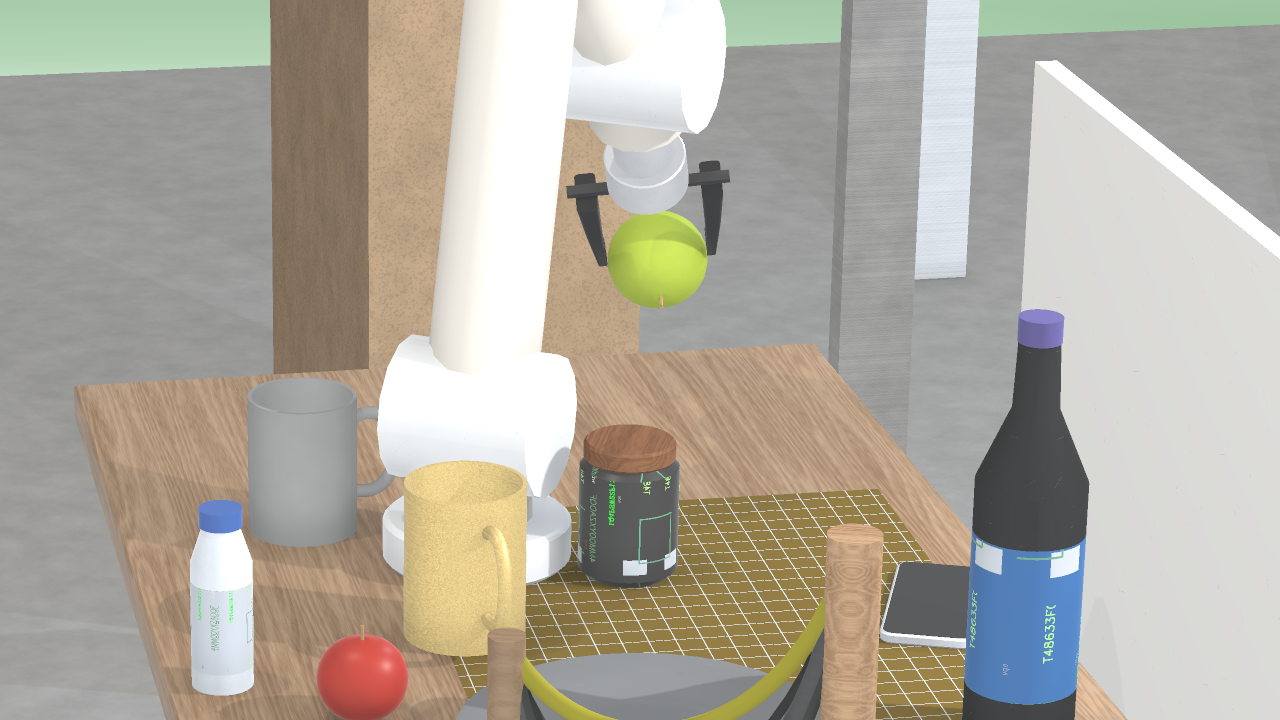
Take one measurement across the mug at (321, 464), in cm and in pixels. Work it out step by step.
Real size ≈ 13.1 cm
Edges: (320, 378), (322, 544)
Size in the image = sqrt((322 - 320)^2 + (544 - 378)^2) = 166 px
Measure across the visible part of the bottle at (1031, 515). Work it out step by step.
Real size ≈ 7.5 cm
Edges: (973, 512), (1086, 519)
Size in the image = sqrt((1086 - 973)^2 + (519 - 512)^2) = 113 px
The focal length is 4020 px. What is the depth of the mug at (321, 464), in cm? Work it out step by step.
Depth = focal length * real size / size in the image = 4020 * 13.1 / 166 = 317.2 cm
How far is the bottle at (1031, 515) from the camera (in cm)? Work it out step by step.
Depth = focal length * real size / size in the image = 4020 * 7.5 / 113 = 266.8 cm
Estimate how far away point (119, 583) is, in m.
4.99
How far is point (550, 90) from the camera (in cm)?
293.3
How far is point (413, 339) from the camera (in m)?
2.98
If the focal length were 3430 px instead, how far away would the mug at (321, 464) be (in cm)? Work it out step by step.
Depth = focal length * real size / size in the image = 3430 * 13.1 / 166 = 270.7 cm
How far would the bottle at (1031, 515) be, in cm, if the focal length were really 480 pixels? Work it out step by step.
Depth = focal length * real size / size in the image = 480 * 7.5 / 113 = 31.9 cm
